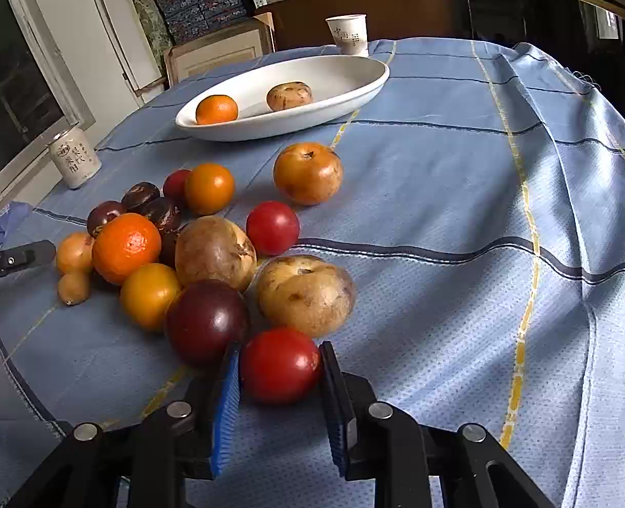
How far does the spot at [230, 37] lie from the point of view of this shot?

1213 mm.

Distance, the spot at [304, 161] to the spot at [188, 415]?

162 mm.

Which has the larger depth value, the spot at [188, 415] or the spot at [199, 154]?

The spot at [199, 154].

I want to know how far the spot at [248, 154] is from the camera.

286 mm.

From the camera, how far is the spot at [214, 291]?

124 mm.

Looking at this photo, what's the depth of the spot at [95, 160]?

389 mm.

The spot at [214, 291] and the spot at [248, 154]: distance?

197 mm.

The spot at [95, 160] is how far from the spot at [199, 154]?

223 mm.

